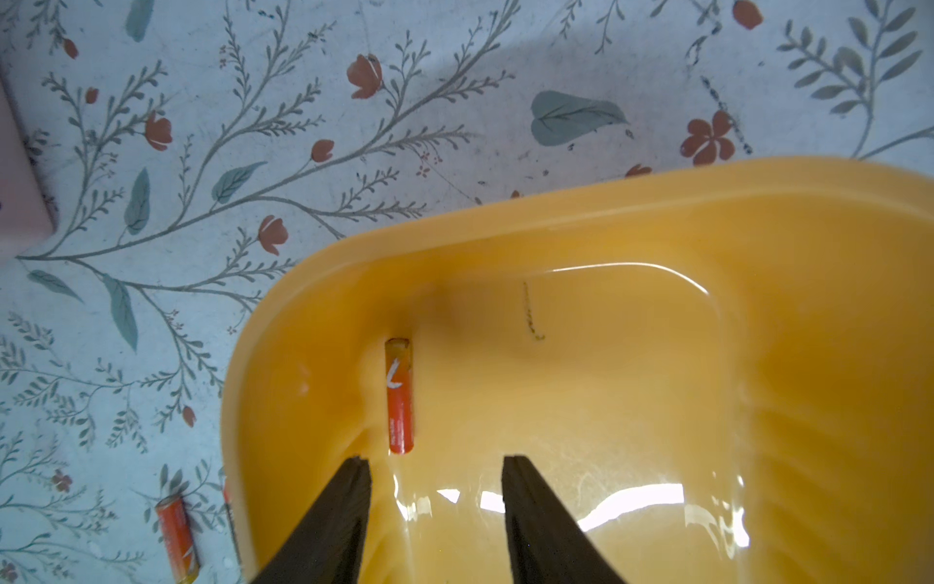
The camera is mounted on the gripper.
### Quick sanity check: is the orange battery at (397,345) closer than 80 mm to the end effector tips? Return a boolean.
true

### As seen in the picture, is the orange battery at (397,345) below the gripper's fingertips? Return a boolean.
false

